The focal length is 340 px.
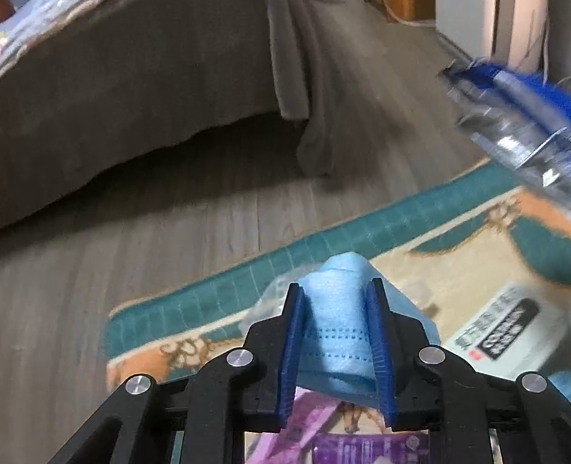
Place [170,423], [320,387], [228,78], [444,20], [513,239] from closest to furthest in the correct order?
[170,423] → [320,387] → [513,239] → [228,78] → [444,20]

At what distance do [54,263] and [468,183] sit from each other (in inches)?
37.13

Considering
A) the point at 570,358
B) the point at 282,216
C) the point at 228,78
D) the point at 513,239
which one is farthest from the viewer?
the point at 282,216

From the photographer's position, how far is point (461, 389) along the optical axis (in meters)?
0.062

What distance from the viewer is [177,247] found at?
0.690 m

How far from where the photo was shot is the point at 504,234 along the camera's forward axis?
27.1 centimetres

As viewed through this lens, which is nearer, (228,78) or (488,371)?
(488,371)

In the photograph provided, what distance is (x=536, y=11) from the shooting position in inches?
24.28

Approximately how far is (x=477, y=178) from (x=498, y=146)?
0.194 meters

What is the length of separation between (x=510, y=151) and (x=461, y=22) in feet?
3.368

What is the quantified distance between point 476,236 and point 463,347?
0.115 meters

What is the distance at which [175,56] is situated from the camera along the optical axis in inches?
22.07

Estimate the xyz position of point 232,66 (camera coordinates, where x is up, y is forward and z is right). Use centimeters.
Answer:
(30.3, 57.4, -10.8)

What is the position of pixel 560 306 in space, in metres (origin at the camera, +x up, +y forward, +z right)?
(-0.070, 0.214, 0.230)

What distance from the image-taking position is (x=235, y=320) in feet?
0.951

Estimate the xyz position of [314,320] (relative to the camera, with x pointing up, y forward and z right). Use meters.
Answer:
(-0.031, 0.118, 0.010)

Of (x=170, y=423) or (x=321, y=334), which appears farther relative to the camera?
(x=321, y=334)

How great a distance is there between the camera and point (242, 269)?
1.042 feet

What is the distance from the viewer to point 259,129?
2.897 feet

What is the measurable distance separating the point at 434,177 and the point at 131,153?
0.674 m

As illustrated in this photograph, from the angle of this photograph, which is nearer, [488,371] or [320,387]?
[320,387]

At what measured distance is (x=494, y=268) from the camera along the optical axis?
25.8 centimetres

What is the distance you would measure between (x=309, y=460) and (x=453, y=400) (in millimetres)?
201
